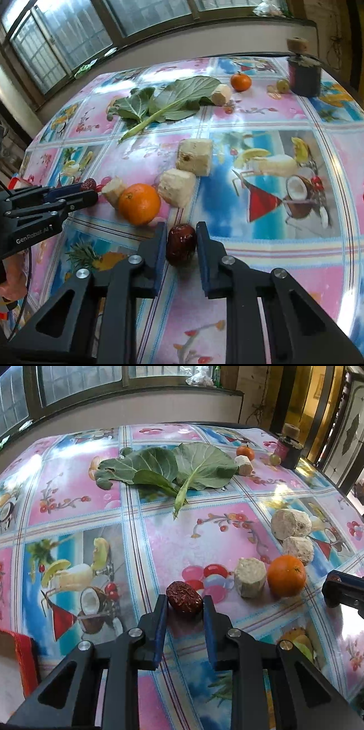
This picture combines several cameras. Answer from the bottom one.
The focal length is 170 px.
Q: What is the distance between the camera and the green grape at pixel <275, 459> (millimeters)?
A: Approximately 258 millimeters.
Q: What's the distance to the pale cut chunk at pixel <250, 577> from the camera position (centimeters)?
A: The camera is 11.4 centimeters from the pale cut chunk at pixel <250, 577>.
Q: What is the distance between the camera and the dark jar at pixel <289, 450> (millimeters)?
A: Around 238 millimeters.
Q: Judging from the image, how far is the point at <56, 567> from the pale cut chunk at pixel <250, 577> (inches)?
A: Straight line: 6.7 inches.
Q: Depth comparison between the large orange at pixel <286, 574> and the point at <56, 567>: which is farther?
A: That's the point at <56, 567>.
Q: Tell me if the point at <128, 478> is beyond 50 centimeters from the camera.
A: No.
